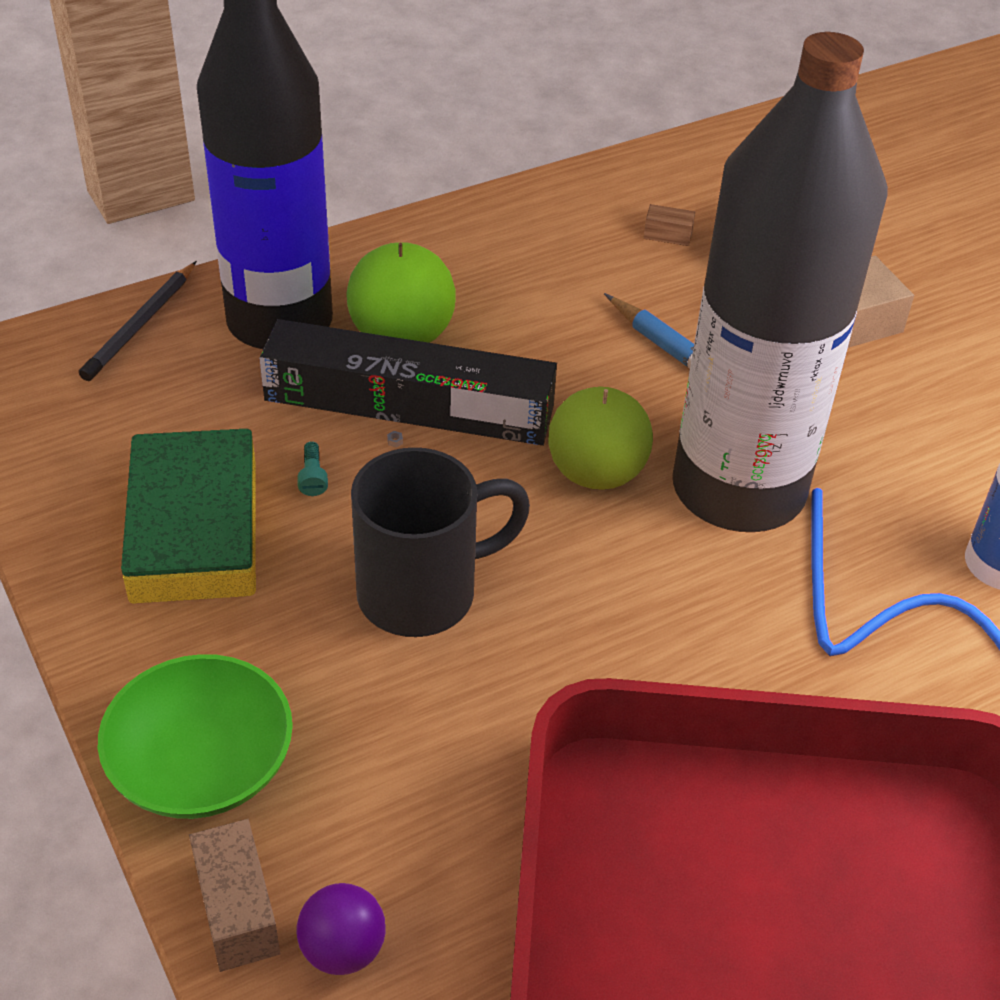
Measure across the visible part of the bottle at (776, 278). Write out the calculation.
Real span ≈ 8.5 cm
Edge pixels: (708, 261), (858, 300)
Span in the image = √((858 − 708)² + (300 − 261)²) = 155 px
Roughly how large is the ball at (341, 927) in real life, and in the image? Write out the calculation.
Real span ≈ 4.2 cm
Edge pixels: (341, 883), (341, 974)
Span in the image = 974 − 883 = 91 px
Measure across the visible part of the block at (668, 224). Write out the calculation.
Real span ≈ 3.5 cm
Edge pixels: (646, 221), (692, 228)
Span in the image = √((692 − 646)² + (228 − 221)²) = 47 px
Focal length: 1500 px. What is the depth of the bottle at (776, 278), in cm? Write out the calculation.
Distance from the camera = focal length × real span ÷ span in the image = 1500 × 8.5 ÷ 155 = 82.3 cm
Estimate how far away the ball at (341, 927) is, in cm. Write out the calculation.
Distance from the camera = focal length × real span ÷ span in the image = 1500 × 4.2 ÷ 91 = 69.2 cm
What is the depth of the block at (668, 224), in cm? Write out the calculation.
Distance from the camera = focal length × real span ÷ span in the image = 1500 × 3.5 ÷ 47 = 111.7 cm
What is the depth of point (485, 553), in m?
0.894
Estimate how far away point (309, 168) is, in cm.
95.7
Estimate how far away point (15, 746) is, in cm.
165.8
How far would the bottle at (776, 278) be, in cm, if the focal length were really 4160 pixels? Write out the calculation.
Distance from the camera = focal length × real span ÷ span in the image = 4160 × 8.5 ÷ 155 = 228.1 cm
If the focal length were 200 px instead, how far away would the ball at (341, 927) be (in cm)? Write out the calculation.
Distance from the camera = focal length × real span ÷ span in the image = 200 × 4.2 ÷ 91 = 9.2 cm
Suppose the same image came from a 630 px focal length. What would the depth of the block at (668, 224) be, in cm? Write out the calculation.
Distance from the camera = focal length × real span ÷ span in the image = 630 × 3.5 ÷ 47 = 46.9 cm
